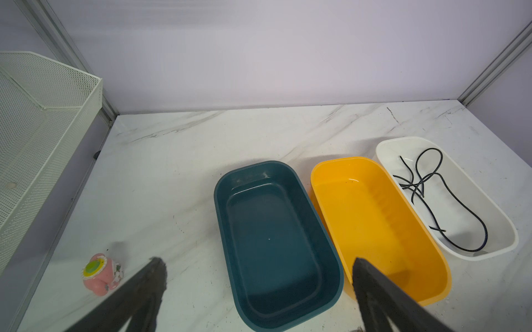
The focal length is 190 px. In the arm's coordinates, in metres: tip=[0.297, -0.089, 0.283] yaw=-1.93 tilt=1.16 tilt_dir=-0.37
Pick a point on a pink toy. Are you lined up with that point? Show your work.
Pink toy: at (100, 273)
Going straight down, the gripper lands at: (255, 310)
Offset right in the image ≈ -0.226 m
Offset up in the image ≈ 0.039 m
Image right, in the arm's axes = (cos(yaw), sin(yaw)) = (cos(-1.93), sin(-1.93)) = (-0.352, -0.936)
Image up, in the arm's axes = (-sin(yaw), cos(yaw)) = (0.936, -0.352)
Move = offset right * image right + offset up * image up = -0.226 * (-0.352, -0.936) + 0.039 * (0.936, -0.352) = (0.116, 0.198) m
New position = tip + move = (0.297, -0.089) + (0.116, 0.198) = (0.413, 0.109) m
Distance to move = sqrt(0.116^2 + 0.198^2) = 0.229 m
Lined up (within 0.02 m)? 0.229 >= 0.02, so no
